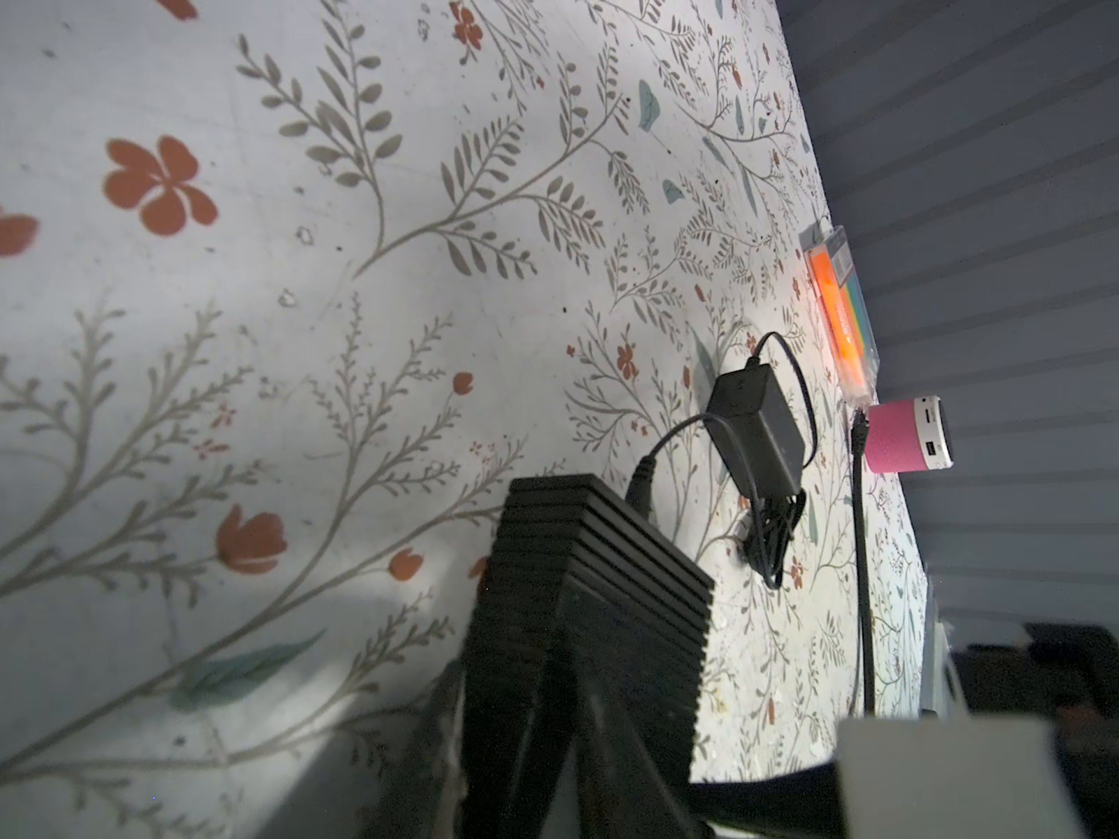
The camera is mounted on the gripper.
Query: The black adapter at x=746, y=400 or the pink speaker, farther from camera?
a) the pink speaker
b) the black adapter
Result: a) the pink speaker
Query: I'm wondering whether the black adapter at x=746, y=400 is less wide than 2 cm.
a) Yes
b) No
Result: b) No
Query: what is distance between the pink speaker at x=909, y=435 and the black adapter at x=746, y=400
a) 18 cm
b) 56 cm
c) 32 cm
d) 10 cm
Result: c) 32 cm
